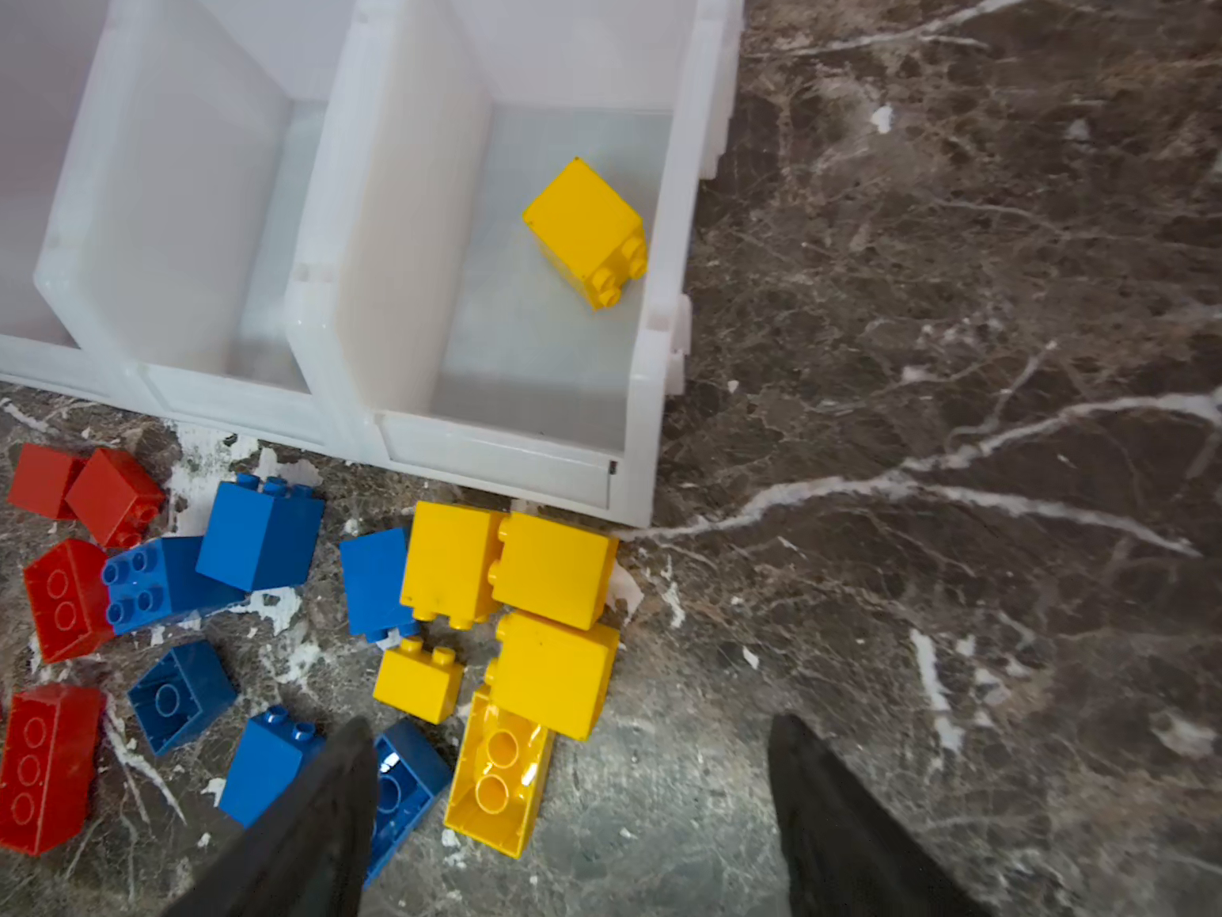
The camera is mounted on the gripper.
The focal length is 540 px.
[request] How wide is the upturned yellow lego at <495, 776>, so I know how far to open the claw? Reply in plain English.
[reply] It's about 3.5 centimeters across.
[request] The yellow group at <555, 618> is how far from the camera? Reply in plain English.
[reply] I'd say 19.4 centimeters.
